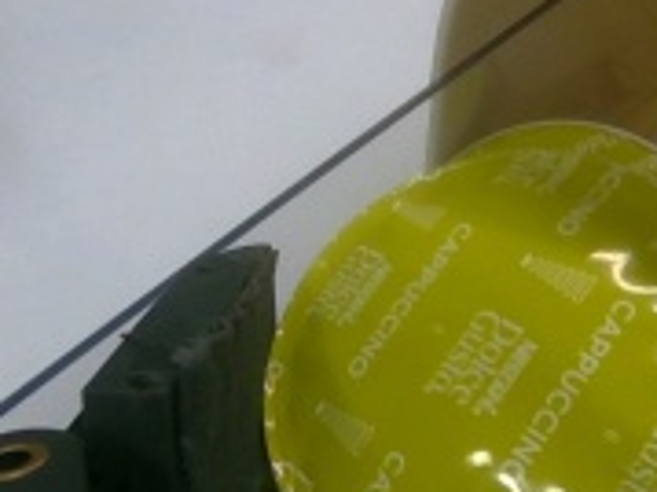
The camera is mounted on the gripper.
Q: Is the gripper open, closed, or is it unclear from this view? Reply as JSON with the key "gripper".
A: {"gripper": "unclear"}
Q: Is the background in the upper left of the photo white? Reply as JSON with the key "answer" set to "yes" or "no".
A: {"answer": "yes"}
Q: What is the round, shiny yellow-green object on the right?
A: It is a Nescafé Dolce Gusto cappuccino capsule.
Q: Can you tell how far the spot at (611, 244) is from the camera? Tell me briefly.
A: 0.086 metres or so.
Q: Is the spot at (82, 453) less than 0.03 metres away from where the picture was taken?
A: nope
Q: Tell me if the spot at (31, 123) is farther away than the coffee capsule at (501, 365).
A: yep
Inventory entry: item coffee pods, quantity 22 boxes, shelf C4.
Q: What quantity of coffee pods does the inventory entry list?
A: The entry lists 22 boxes of coffee pods.
Q: What's the distance from my viewpoint to the spot at (313, 82)? Tell me briefly.
A: The depth is 0.344 metres.
